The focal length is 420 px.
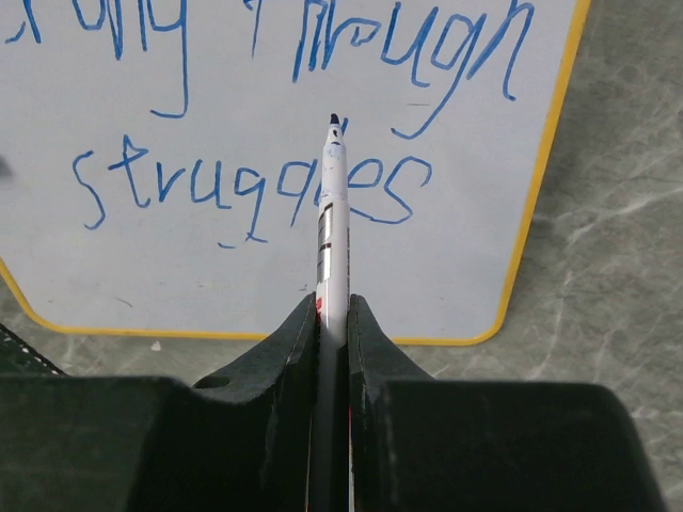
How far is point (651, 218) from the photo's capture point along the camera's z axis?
0.938ft

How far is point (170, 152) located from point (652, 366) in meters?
0.34

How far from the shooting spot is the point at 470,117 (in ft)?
0.70

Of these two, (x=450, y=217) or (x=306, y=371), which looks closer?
(x=306, y=371)

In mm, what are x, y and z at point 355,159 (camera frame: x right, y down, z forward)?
(3, -52, 230)

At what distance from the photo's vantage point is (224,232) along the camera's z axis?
0.856 ft

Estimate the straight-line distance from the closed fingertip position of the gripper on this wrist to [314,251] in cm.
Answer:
11.9

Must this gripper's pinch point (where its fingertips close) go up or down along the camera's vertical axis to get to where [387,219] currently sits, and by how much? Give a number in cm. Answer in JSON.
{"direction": "up", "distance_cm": 3.9}

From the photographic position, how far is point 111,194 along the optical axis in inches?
9.83

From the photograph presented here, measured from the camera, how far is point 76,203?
254mm

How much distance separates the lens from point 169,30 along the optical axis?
0.20 m

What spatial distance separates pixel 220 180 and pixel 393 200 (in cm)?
10.1

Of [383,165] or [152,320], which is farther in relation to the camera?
[152,320]

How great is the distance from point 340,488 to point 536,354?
24.4cm

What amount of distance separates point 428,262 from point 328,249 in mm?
153

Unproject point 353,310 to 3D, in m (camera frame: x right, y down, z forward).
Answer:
(0.001, 0.018, 0.131)

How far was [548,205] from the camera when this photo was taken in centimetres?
30.0

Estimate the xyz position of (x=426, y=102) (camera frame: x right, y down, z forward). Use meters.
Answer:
(0.038, -0.077, 0.212)

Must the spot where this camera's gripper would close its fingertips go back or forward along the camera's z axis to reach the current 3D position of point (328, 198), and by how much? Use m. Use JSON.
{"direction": "back", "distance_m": 0.019}

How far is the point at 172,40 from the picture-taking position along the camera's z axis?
0.20m

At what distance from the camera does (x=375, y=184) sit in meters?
0.24

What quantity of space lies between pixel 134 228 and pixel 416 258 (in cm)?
17.9

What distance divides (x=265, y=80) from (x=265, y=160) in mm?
43

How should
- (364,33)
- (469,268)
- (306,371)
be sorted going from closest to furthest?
(306,371) → (364,33) → (469,268)

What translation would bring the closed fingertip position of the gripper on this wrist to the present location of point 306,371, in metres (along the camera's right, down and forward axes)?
(-0.005, 0.010, -0.048)

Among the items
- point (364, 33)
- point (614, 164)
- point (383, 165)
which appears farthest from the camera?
point (614, 164)
